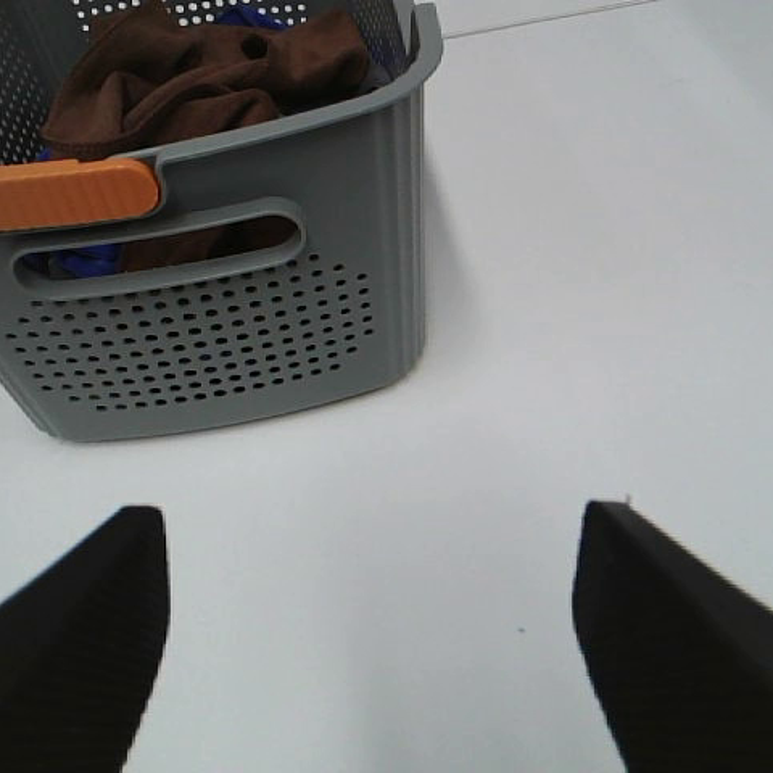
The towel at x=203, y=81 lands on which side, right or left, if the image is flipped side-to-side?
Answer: right
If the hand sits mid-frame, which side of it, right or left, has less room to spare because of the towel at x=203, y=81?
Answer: left
